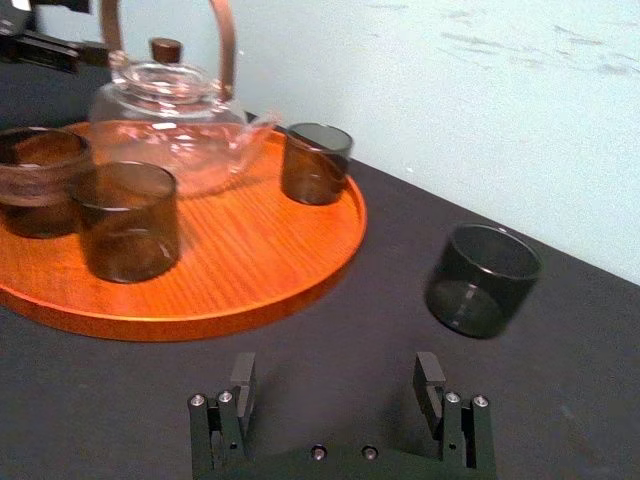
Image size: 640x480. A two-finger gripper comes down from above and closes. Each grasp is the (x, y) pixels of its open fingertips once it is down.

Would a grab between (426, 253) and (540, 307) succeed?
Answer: Yes

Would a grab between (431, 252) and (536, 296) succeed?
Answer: Yes

